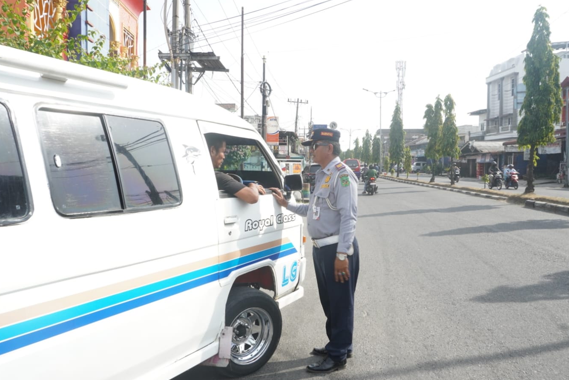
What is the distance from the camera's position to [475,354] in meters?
3.87

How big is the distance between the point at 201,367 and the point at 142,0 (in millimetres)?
19143

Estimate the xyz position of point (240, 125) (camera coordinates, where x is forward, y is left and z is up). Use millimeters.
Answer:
(3770, 360, 527)

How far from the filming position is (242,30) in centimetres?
2539

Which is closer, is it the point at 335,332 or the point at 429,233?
the point at 335,332

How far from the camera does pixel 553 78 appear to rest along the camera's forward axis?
785 inches

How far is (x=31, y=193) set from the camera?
6.57ft

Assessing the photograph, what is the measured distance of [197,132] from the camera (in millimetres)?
3108

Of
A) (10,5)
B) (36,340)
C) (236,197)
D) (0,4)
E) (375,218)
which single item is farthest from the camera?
(375,218)

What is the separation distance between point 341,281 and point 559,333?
2.32 m

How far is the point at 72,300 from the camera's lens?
209cm

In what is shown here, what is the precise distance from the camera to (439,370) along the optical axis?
359cm

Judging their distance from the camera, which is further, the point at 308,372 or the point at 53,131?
the point at 308,372

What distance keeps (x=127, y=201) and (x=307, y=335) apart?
8.36 feet

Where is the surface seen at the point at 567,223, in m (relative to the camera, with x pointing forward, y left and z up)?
(11.75, -7.16, -0.85)

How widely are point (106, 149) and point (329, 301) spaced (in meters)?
2.24

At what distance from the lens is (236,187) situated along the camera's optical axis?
331 centimetres

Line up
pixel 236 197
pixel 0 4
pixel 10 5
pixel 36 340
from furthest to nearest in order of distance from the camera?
1. pixel 0 4
2. pixel 10 5
3. pixel 236 197
4. pixel 36 340

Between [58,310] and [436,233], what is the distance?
9466 millimetres

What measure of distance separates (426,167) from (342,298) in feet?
223

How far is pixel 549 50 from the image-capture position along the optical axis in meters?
19.8

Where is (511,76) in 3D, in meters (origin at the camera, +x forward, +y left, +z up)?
(61.19, -29.84, 14.93)

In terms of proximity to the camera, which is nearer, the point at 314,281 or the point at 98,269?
the point at 98,269
